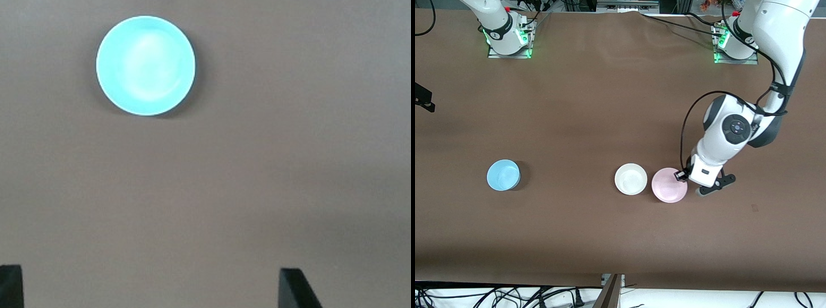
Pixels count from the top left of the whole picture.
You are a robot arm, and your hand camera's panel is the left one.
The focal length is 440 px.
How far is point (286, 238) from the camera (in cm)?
59.8
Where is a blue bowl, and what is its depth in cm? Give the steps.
Location: (146, 66)
Opposite edges: (95, 66), (196, 66)
Span in pixels = 196 − 95 = 101 px
Actual span ≈ 12.4 cm
Distance from the camera = focal length × actual span ÷ span in pixels = 440 × 12.4 ÷ 101 = 54.0 cm
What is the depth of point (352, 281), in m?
0.60
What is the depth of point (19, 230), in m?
0.61
